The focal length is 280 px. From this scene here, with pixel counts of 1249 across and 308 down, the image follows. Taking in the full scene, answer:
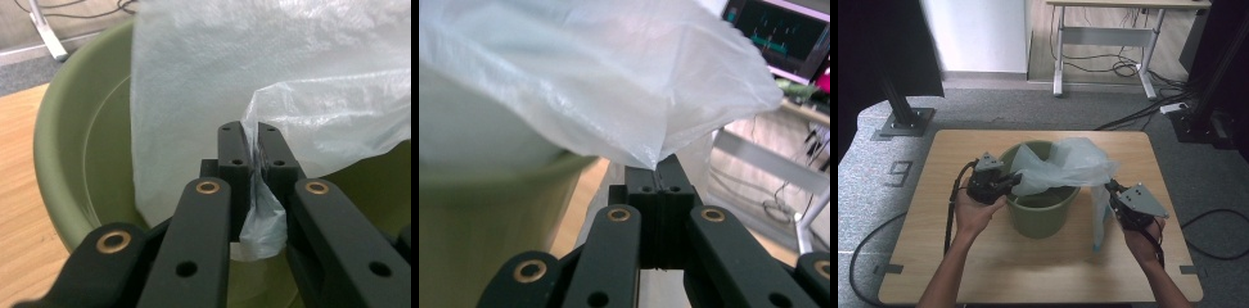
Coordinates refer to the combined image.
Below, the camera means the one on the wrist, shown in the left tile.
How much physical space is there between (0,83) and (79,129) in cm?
152.7

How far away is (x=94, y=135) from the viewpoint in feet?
0.527

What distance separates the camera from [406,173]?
15.7cm

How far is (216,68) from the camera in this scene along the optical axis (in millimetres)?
143

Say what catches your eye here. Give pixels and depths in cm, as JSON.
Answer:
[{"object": "bag", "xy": [343, 77], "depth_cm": 12.3}]

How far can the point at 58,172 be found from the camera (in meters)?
0.113

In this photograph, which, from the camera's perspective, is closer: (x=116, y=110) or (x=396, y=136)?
(x=396, y=136)

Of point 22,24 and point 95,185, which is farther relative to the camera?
point 22,24

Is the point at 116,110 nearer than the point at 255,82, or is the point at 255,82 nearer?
the point at 255,82

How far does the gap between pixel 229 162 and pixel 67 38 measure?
1847 millimetres

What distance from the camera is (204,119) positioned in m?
0.144

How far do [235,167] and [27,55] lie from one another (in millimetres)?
1764

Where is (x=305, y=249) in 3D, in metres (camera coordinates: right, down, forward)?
(0.026, 0.025, 0.071)

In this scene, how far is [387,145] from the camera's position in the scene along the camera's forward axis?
11.8 centimetres

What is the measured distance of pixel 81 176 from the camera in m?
0.138

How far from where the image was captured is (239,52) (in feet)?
0.464

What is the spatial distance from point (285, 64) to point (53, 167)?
0.113 m

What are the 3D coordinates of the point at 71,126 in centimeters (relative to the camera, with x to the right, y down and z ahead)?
(-6.4, -1.3, 14.0)
